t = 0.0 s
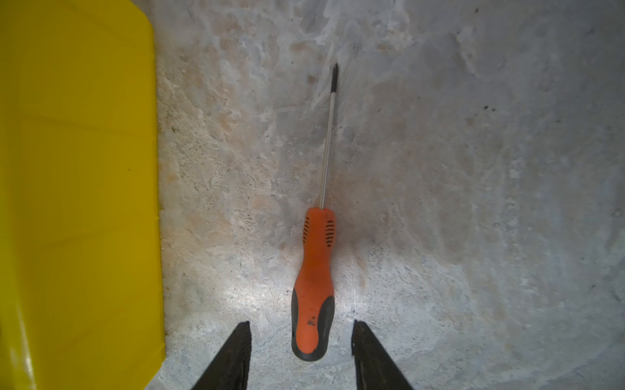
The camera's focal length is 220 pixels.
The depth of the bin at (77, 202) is 9.4 centimeters.
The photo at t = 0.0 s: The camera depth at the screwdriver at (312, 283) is 12.3 centimeters.
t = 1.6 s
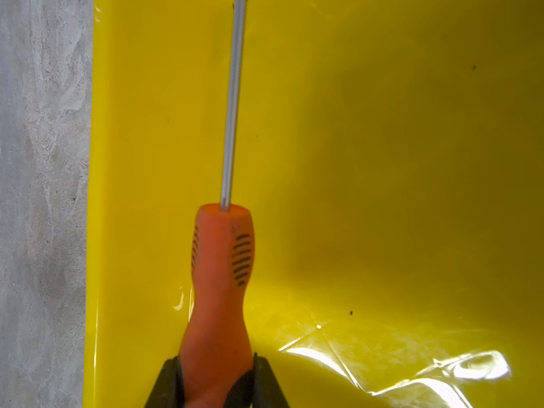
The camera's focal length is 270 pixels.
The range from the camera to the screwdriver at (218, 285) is 7.3 centimeters.
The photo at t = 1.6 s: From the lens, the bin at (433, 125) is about 12.7 centimeters away.
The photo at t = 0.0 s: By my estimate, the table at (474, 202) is 12.2 centimeters from the camera.
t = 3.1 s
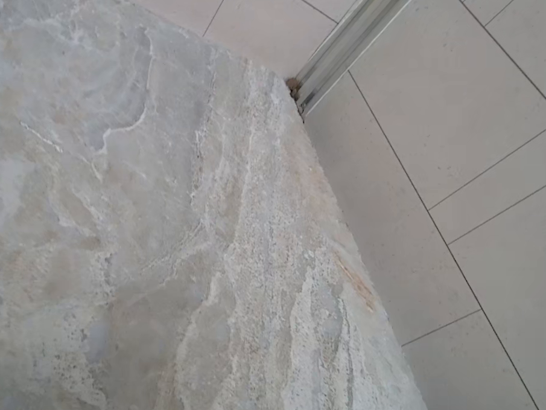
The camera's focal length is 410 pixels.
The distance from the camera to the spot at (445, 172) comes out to 40.5 centimeters.
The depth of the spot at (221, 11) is 44.6 centimeters.
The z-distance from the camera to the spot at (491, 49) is 40.3 centimeters.
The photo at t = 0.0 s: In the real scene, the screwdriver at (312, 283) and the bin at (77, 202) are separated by 11.5 centimeters, point to point.
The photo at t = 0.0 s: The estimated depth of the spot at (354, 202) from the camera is 13.1 centimeters.
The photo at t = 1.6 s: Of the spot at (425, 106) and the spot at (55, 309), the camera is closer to the spot at (425, 106).
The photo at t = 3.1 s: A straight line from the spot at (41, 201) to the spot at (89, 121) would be 7.6 centimeters long.
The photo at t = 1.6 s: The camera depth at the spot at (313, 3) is 13.6 centimeters.
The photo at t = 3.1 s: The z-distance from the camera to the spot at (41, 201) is 20.5 centimeters.
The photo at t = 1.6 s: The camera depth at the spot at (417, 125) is 12.9 centimeters.
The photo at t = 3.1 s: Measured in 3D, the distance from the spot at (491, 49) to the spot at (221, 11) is 26.5 centimeters.
